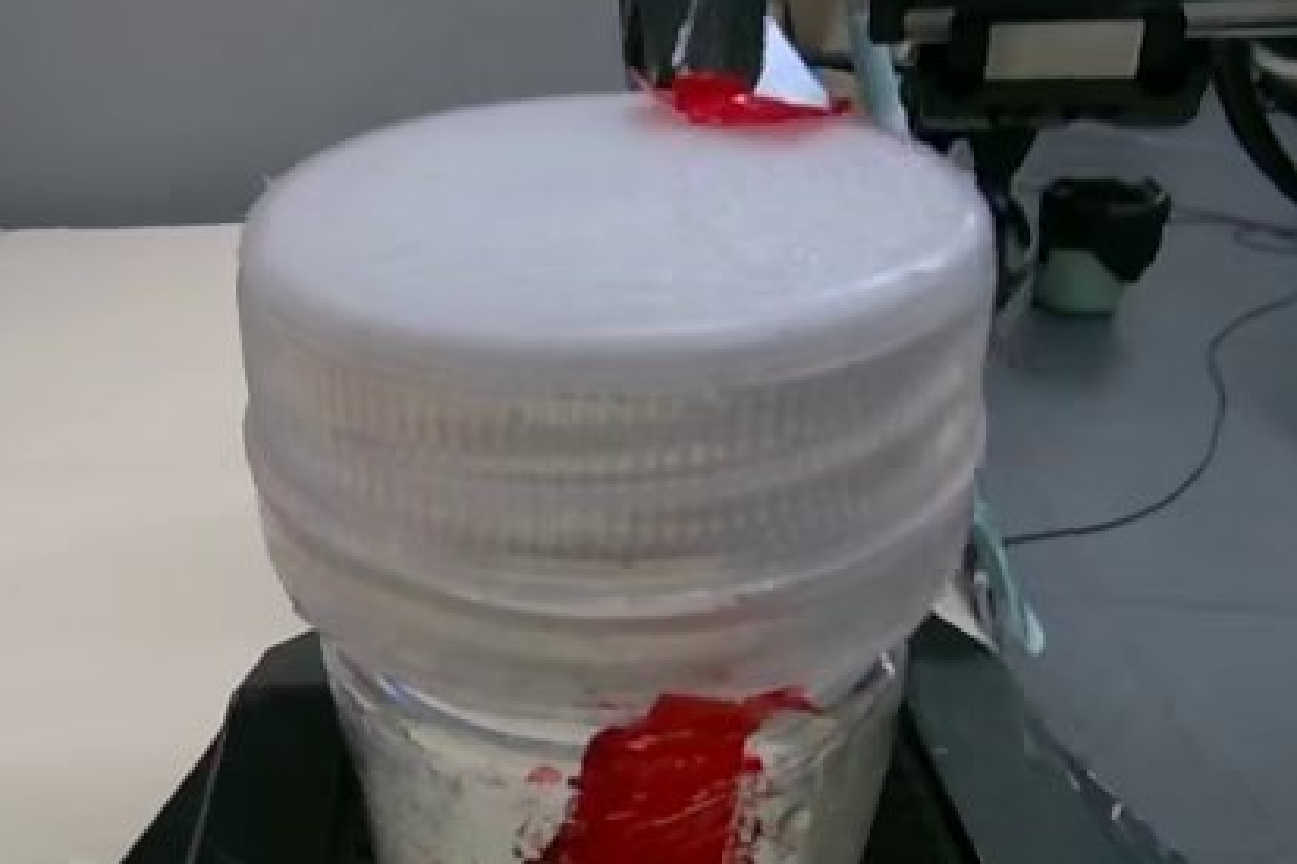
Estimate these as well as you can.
Would a 1 cm slot accommodate the white cap seen at (613, 378) widthwise?
Answer: No.
Find the depth of the white cap seen at (613, 378). (in cm)
Answer: 5.0 cm.
